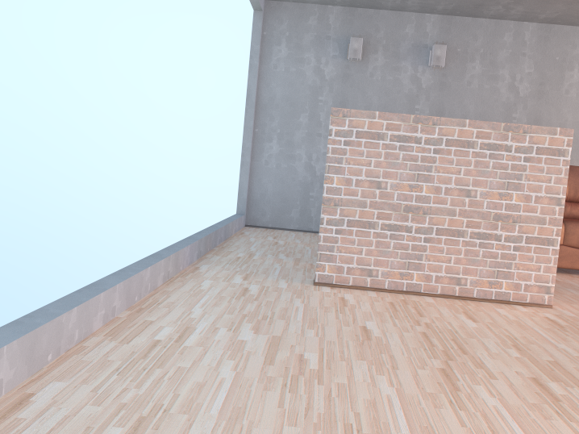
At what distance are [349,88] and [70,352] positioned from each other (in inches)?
232

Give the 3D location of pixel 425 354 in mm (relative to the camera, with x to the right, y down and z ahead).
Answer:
(534, 541, 2801)

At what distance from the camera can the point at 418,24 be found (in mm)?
7724

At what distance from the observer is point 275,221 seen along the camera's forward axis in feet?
26.0

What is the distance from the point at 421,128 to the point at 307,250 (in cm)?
218

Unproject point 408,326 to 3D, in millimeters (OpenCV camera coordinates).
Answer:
(553, 508, 3316)

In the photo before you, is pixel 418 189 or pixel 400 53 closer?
pixel 418 189

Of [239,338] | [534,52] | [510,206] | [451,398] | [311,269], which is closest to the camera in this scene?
[451,398]

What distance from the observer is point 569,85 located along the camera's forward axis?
7.69 meters

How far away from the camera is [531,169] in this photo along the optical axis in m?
4.17

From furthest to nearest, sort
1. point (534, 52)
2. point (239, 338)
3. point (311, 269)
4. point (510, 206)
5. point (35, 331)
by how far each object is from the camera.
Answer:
point (534, 52), point (311, 269), point (510, 206), point (239, 338), point (35, 331)

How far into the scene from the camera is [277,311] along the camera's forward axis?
3.38 meters

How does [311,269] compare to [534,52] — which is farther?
[534,52]

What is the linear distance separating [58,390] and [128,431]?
0.35m

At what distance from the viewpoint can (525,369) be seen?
8.91 feet

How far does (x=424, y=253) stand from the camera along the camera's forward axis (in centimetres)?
423

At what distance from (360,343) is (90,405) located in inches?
50.5

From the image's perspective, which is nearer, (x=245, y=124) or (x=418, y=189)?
(x=418, y=189)

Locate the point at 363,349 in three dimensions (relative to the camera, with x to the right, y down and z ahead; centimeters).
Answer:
(29, 52, 279)

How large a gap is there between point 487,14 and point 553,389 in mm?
5816

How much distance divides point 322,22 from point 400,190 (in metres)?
4.06

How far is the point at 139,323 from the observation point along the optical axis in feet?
9.45

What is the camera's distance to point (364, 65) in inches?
306
